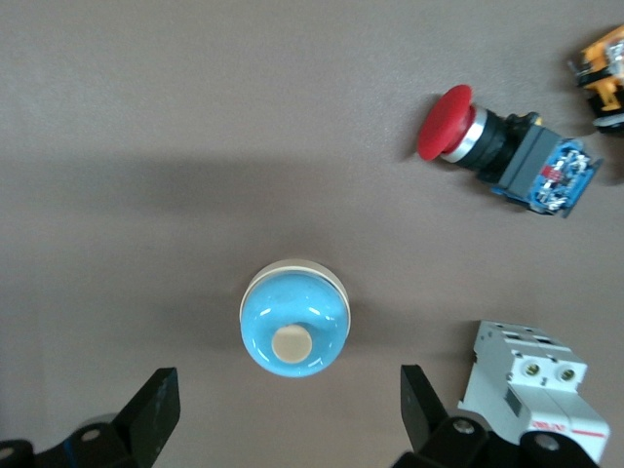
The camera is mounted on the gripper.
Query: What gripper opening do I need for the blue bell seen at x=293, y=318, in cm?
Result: 5.9
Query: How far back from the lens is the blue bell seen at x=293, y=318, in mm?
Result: 189
